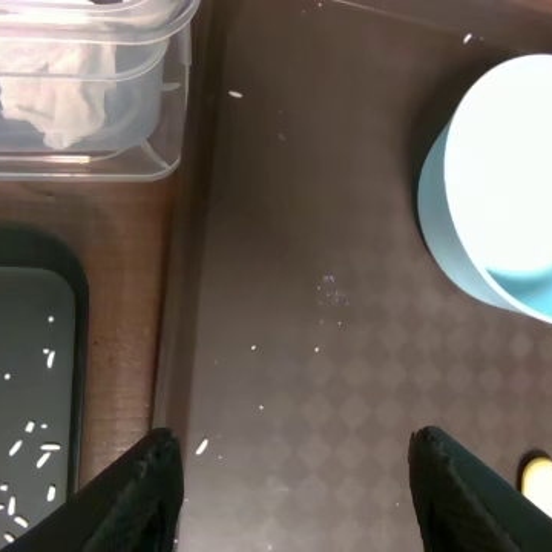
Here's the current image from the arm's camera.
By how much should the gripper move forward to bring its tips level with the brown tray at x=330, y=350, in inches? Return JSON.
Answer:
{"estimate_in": 4.7}
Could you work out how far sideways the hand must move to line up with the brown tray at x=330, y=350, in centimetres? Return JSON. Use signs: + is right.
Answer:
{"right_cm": 1.8}
